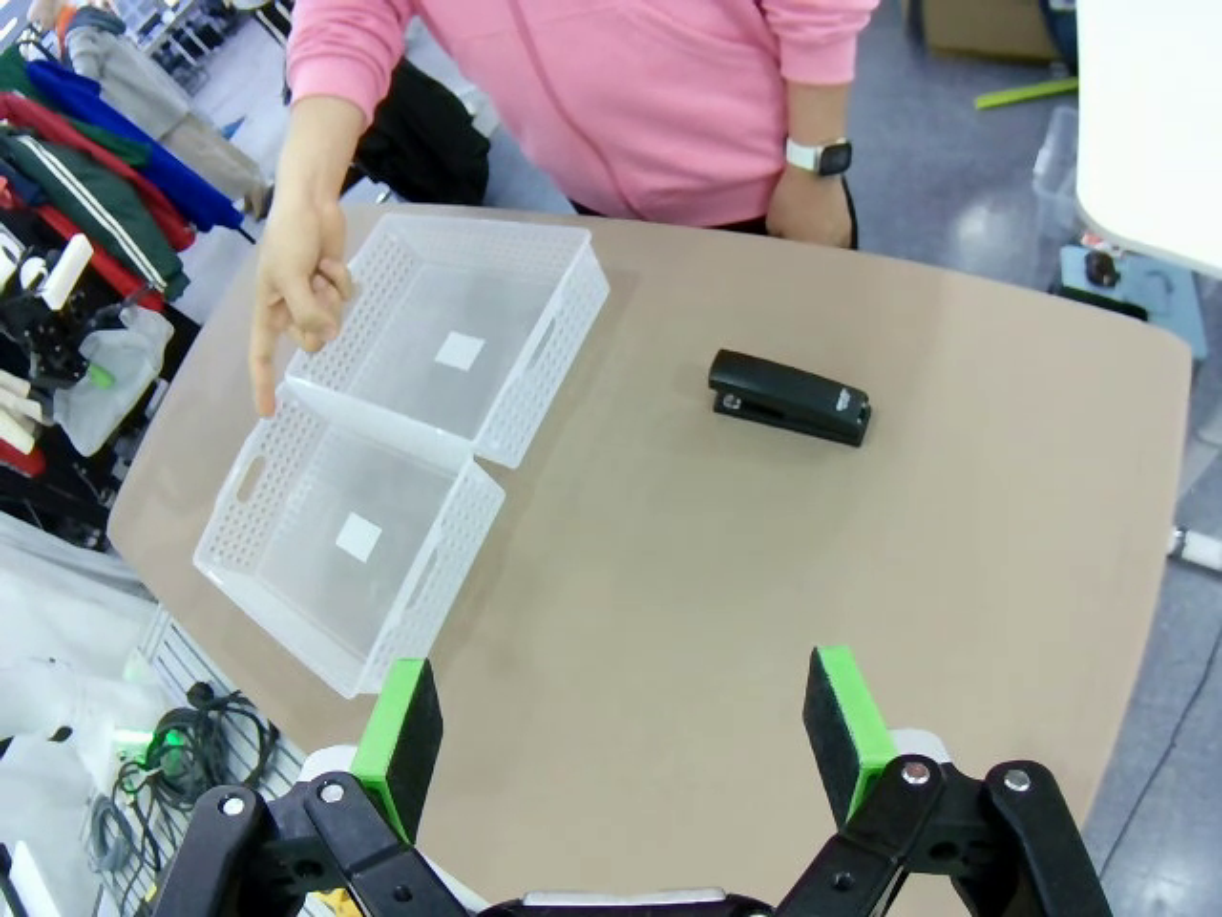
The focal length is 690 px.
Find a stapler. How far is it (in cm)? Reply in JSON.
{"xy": [789, 396], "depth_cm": 46.7}
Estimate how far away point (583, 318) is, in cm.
60.0
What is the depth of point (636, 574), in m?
0.511
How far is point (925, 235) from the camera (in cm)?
155.5
